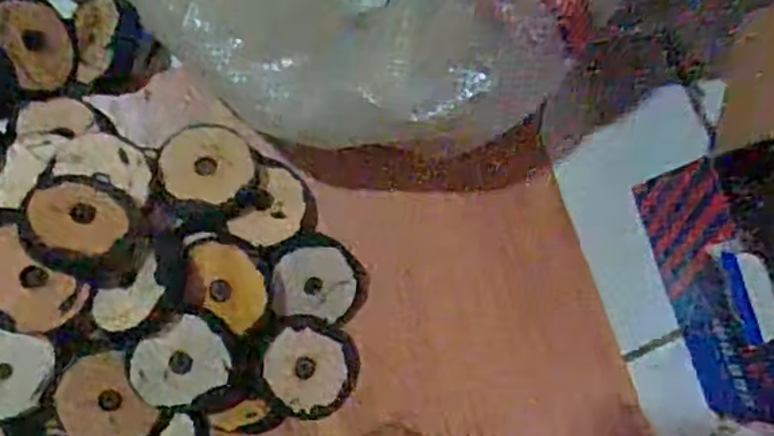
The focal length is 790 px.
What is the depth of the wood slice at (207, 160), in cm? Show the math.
Opposite edges: (158, 163), (255, 163)
True size ≈ 5.0 cm
Apparent size = 255 - 158 = 97 px
Distance from the camera = focal length * true size / apparent size = 790 * 5.0 / 97 = 40.7 cm
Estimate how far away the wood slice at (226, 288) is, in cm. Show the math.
Opposite edges: (234, 244), (234, 333)
True size ≈ 4.3 cm
Apparent size = 333 - 244 = 89 px
Distance from the camera = focal length * true size / apparent size = 790 * 4.3 / 89 = 38.2 cm
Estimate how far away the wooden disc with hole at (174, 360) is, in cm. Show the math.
Opposite edges: (136, 390), (221, 337)
True size ≈ 4.8 cm
Apparent size = sqrt((221 - 136)^2 + (390 - 337)^2) = 100 px
Distance from the camera = focal length * true size / apparent size = 790 * 4.8 / 100 = 37.9 cm
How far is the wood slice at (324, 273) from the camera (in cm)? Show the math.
Opposite edges: (271, 279), (366, 279)
True size ≈ 5.1 cm
Apparent size = 366 - 271 = 95 px
Distance from the camera = focal length * true size / apparent size = 790 * 5.1 / 95 = 42.4 cm
